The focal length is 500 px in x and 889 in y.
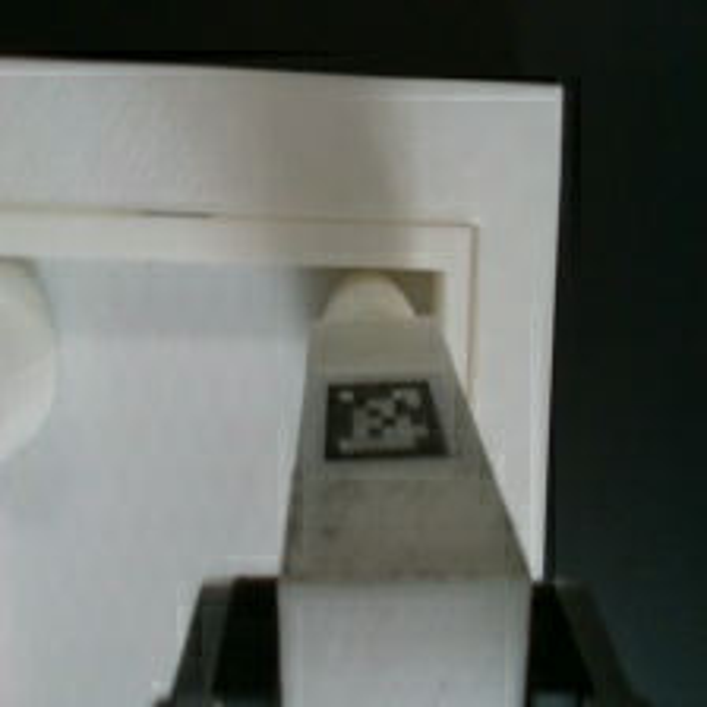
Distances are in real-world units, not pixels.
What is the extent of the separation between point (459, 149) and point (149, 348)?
10.1 centimetres

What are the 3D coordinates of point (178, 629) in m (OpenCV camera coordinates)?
(-0.061, 0.054, 0.169)

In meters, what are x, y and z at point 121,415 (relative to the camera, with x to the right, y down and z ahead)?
(-0.076, 0.012, 0.161)

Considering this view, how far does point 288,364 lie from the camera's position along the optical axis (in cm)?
16.1

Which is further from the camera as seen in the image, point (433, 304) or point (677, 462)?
point (677, 462)

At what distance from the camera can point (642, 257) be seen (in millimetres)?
159

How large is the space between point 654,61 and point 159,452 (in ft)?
0.56

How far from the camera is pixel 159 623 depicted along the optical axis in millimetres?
169

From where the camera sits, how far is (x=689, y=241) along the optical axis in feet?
0.52

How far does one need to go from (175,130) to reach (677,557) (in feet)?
0.57

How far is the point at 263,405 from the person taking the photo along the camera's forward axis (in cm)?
16.2

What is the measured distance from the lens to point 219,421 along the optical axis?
0.16 m

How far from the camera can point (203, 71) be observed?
0.12m

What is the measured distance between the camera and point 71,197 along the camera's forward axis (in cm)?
12.8

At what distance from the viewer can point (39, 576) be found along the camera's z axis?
0.546 ft

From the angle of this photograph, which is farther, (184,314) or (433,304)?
(184,314)

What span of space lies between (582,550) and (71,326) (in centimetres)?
17.1

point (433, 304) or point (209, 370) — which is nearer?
point (433, 304)

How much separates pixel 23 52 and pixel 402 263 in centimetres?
12.0

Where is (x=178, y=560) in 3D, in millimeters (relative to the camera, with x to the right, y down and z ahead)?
(-60, 40, 167)

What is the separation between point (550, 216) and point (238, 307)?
93mm
